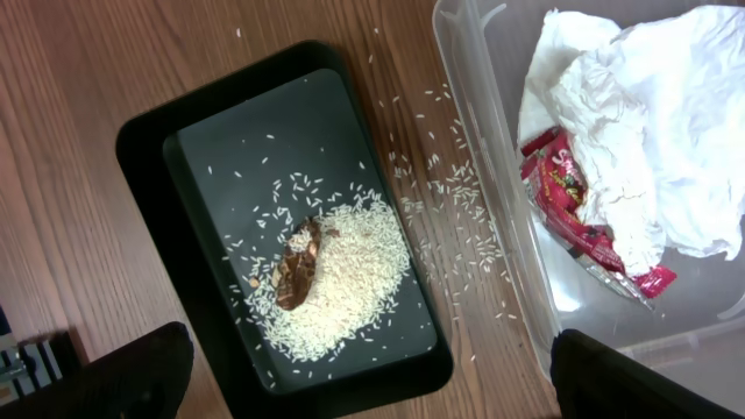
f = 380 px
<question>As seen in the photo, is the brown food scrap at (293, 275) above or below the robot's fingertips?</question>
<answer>The brown food scrap at (293, 275) appears above the robot's fingertips in the photo.</answer>
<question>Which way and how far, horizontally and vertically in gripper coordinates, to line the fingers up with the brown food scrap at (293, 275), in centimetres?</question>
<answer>You'd move 6.2 centimetres to the left and 10.1 centimetres down.</answer>
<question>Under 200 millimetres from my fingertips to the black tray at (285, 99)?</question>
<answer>Nope</answer>
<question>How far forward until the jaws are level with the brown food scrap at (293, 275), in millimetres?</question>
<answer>Approximately 170 millimetres.</answer>
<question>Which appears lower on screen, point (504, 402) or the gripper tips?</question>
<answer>Point (504, 402) is lower in the photo.</answer>
